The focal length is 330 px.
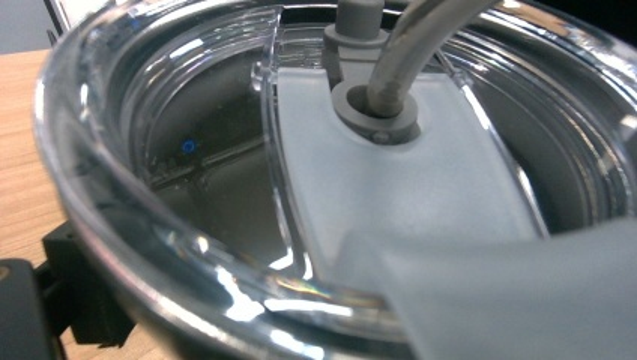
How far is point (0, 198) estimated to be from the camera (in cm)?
23.0

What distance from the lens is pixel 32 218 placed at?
22.1 centimetres

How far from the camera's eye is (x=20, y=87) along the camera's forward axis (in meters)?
0.33

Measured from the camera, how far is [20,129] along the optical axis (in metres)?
0.28

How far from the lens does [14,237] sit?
0.21 m

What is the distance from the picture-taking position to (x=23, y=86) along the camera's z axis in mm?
329

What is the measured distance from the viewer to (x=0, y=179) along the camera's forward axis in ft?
0.79

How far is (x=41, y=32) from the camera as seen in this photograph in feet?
4.48

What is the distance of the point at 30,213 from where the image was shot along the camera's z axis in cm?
22.3
